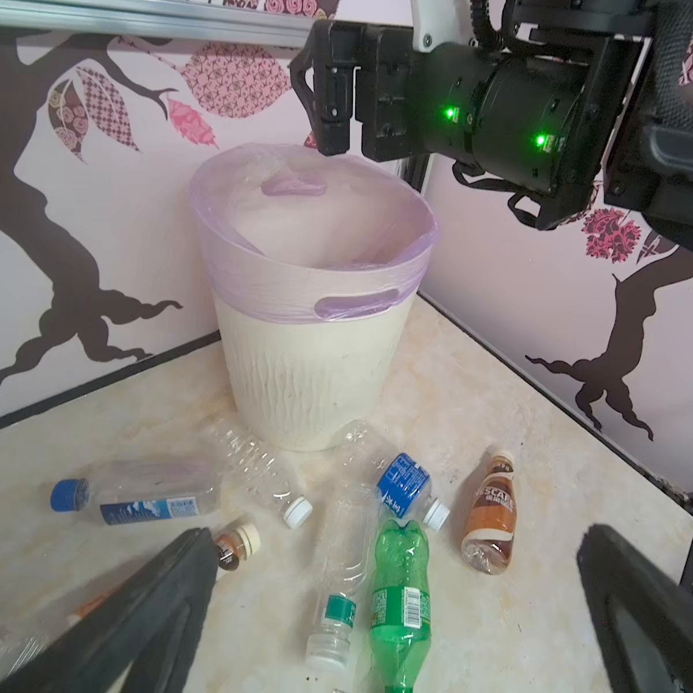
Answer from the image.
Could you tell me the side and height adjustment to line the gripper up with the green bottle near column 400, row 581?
Right 9 mm; down 315 mm.

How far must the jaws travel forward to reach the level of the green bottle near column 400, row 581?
190 mm.

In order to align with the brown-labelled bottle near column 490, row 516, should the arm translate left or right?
Right.

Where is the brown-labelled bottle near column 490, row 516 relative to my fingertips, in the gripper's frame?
Right 120 mm; down 314 mm; forward 265 mm.

